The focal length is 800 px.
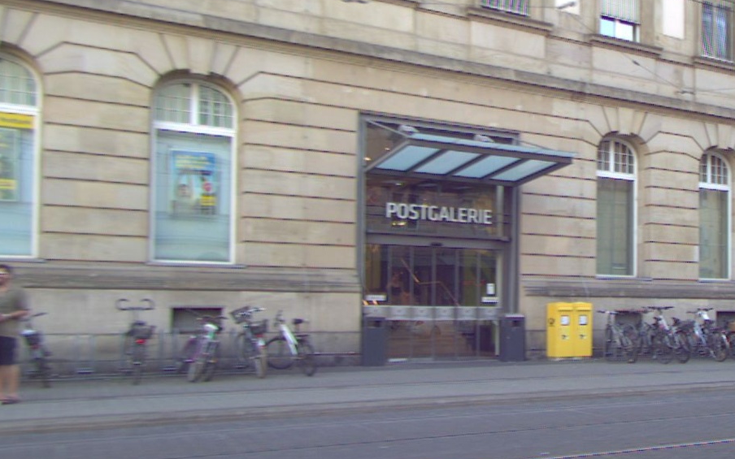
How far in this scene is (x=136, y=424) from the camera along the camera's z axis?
30.3ft

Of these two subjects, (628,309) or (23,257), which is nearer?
(23,257)

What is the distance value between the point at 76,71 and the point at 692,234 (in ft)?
48.0

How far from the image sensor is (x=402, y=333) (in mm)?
22588

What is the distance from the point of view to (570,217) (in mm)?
18938

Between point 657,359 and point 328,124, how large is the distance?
28.3 feet

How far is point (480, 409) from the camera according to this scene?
10.2 metres

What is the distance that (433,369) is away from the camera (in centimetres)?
1478

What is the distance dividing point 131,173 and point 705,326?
42.2 ft

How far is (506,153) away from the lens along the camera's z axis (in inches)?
620

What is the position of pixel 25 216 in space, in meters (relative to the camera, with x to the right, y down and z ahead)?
(-5.96, -0.18, 15.82)

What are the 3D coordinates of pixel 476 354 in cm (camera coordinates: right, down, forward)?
(251, 278, 1830)

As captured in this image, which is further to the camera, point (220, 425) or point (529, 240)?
point (529, 240)

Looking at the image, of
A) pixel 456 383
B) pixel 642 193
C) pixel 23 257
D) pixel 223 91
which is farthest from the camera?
pixel 642 193

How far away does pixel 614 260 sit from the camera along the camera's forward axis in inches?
796

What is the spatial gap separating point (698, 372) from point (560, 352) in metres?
4.63

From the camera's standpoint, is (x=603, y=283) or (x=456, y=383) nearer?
(x=456, y=383)

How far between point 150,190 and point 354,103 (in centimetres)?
434

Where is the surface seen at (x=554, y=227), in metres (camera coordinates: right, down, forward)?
(4.47, -0.08, 18.80)

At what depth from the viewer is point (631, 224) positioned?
2014 centimetres

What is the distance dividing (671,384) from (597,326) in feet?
22.2

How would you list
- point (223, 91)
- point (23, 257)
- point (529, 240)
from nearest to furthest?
point (23, 257) → point (223, 91) → point (529, 240)

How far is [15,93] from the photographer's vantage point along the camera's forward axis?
15791mm
